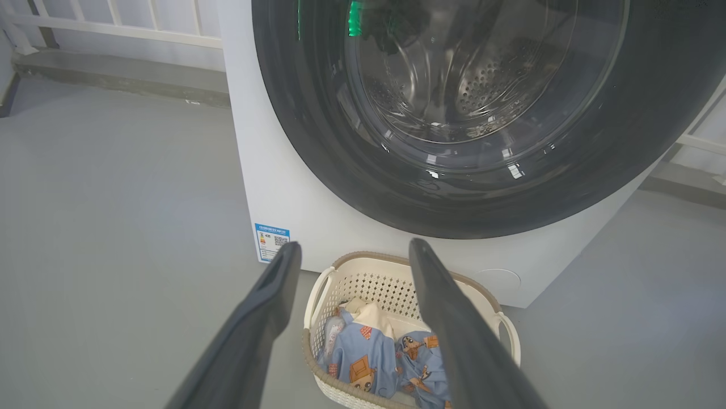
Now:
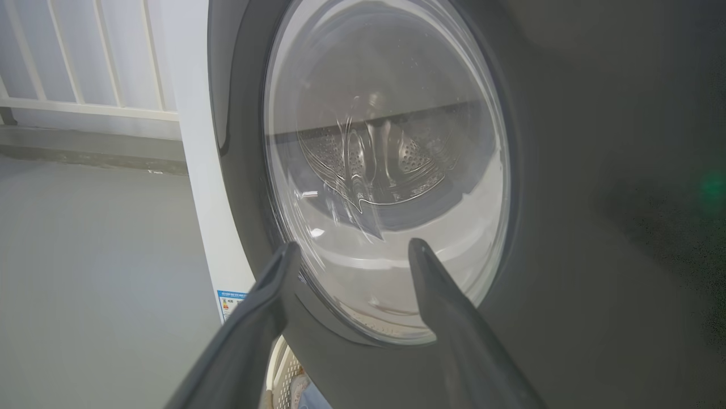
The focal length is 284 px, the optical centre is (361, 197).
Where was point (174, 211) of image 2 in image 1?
[211, 142]
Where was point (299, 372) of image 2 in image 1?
[335, 314]
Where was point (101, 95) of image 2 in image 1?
[138, 16]
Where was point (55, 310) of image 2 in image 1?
[98, 229]
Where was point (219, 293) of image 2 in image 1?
[256, 226]
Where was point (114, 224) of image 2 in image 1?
[154, 151]
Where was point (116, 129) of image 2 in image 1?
[154, 56]
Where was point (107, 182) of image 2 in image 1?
[146, 109]
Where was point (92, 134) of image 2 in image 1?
[131, 60]
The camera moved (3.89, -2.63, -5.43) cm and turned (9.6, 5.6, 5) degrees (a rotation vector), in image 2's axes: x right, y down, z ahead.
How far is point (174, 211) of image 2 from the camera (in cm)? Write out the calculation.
Same point in image 1: (211, 142)
Lens distortion: small
With the camera's turn undone = (211, 142) rotated by (-9.6, -5.6, -5) degrees = (174, 203)
Disparity in y = 203 - 211 = -8 px, too small to triangulate
Estimated depth ≈ 97.3 cm
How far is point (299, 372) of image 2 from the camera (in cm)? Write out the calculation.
Same point in image 1: (335, 314)
Lens distortion: small
With the camera's turn undone = (335, 314) rotated by (-9.6, -5.6, -5) degrees = (317, 380)
Disparity in x = 317 - 299 = 18 px
Pixels from centre = 317 - 361 = -44 px
Depth = (focal length × move right - pixels from centre × move ahead) / disparity = (284 × 3.89 - (-44) × (-5.43)) / 18 = (1104.76 - 238.92) / 18 = 865.84 / 18 = 48.1 cm
